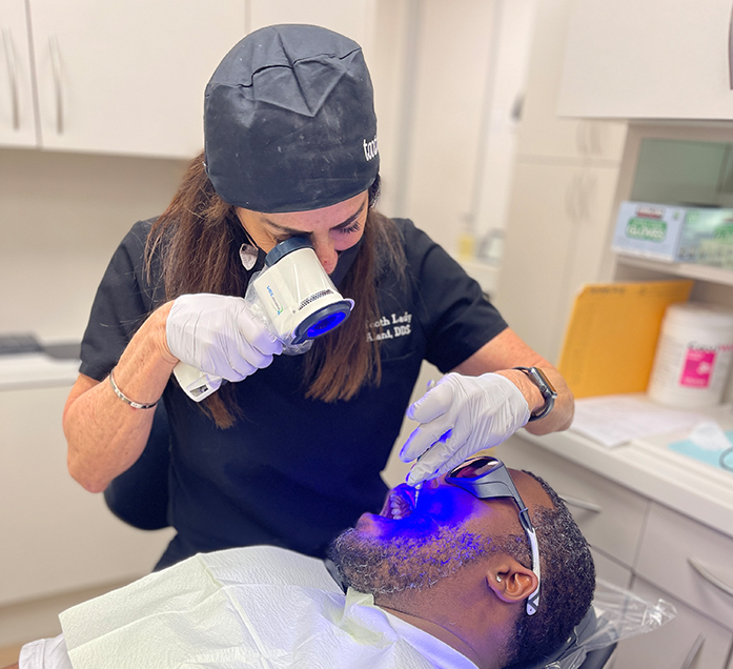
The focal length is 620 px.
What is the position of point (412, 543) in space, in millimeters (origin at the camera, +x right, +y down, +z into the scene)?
(72, 325, 970)

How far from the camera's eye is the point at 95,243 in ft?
6.19

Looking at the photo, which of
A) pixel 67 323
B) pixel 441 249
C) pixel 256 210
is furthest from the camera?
pixel 67 323

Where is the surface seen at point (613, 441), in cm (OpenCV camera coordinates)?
(59, 25, 148)

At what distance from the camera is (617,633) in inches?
40.4

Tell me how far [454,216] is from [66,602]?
118 cm

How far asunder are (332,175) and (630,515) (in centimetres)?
110

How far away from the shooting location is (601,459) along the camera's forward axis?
1.45m

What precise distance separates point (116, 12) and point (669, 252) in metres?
1.33

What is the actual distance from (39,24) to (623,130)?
1751mm

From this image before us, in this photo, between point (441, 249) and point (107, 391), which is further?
point (441, 249)

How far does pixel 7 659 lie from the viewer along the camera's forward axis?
37.7 inches

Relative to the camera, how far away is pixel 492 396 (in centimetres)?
96

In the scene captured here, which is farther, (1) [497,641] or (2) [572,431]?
(2) [572,431]

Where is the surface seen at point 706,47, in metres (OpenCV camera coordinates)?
(0.68, -0.57, 1.24)

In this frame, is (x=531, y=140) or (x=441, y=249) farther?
(x=531, y=140)

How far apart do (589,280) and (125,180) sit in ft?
5.30

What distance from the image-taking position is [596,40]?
138cm

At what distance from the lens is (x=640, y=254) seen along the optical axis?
5.35 feet

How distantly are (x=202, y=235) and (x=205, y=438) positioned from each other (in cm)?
36

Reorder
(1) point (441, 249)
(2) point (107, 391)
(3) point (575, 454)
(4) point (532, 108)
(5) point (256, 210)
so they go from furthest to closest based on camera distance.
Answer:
(4) point (532, 108), (3) point (575, 454), (1) point (441, 249), (2) point (107, 391), (5) point (256, 210)

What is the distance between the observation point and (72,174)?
1.94 meters

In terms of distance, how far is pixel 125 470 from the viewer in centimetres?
116
